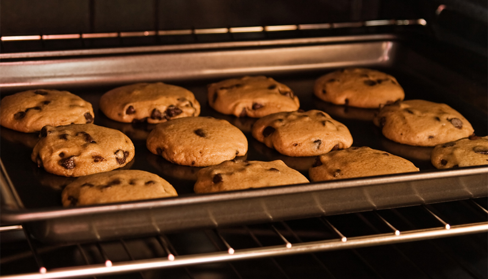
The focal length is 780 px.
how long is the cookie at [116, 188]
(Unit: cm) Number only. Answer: 6.7
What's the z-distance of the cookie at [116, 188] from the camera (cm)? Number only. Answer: 47.7
